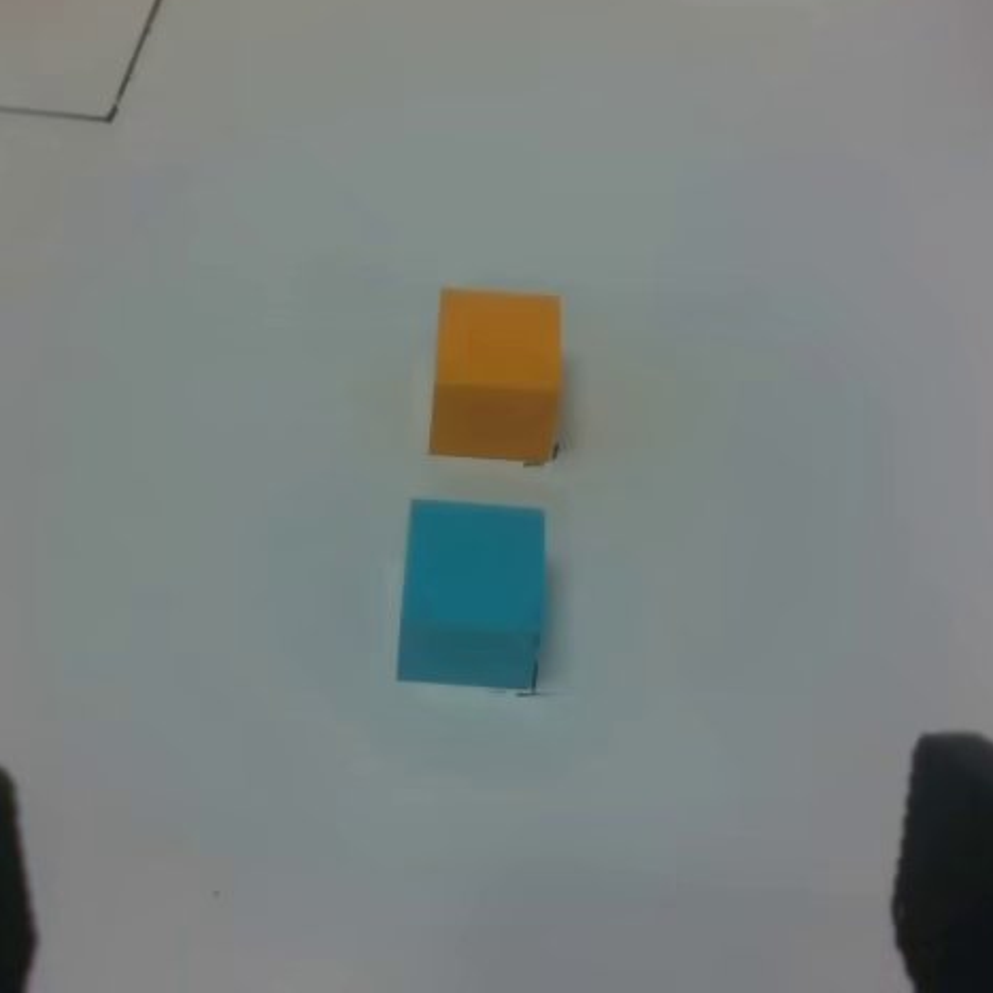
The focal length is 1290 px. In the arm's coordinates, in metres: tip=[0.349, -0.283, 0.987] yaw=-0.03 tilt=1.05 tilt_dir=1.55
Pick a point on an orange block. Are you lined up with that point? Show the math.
Orange block: pixel (496, 392)
Going straight down, the gripper lands: below the picture
Offset right in the picture ≈ 0.031 m
Offset up in the picture ≈ 0.223 m
Picture right, in the arm's axes = (cos(yaw), sin(yaw)) = (cos(-0.03), sin(-0.03)) = (1.000, -0.030)
Picture up, in the arm's axes = (-sin(yaw), cos(yaw)) = (0.030, 1.000)
Move = offset right × picture right + offset up × picture up = 0.031 × (1.000, -0.030) + 0.223 × (0.030, 1.000) = (0.038, 0.222) m
Target = tip + move = (0.349, -0.283) + (0.038, 0.222) = (0.387, -0.061) m
Distance to move = √(0.038² + 0.222²) = 0.225 m
Lined up (within 0.02 m)? 0.225 ≥ 0.02, so no
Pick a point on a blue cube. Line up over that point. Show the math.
Blue cube: pixel (473, 621)
Going straight down, the gripper lands: below the picture
Offset right in the picture ≈ 0.021 m
Offset up in the picture ≈ 0.141 m
Picture right, in the arm's axes = (cos(yaw), sin(yaw)) = (cos(-0.03), sin(-0.03)) = (1.000, -0.030)
Picture up, in the arm's axes = (-sin(yaw), cos(yaw)) = (0.030, 1.000)
Move = offset right × picture right + offset up × picture up = 0.021 × (1.000, -0.030) + 0.141 × (0.030, 1.000) = (0.025, 0.140) m
Target = tip + move = (0.349, -0.283) + (0.025, 0.140) = (0.374, -0.143) m
Distance to move = √(0.025² + 0.140²) = 0.142 m
Lined up before moving (within 0.02 m)? 0.142 ≥ 0.02, so no
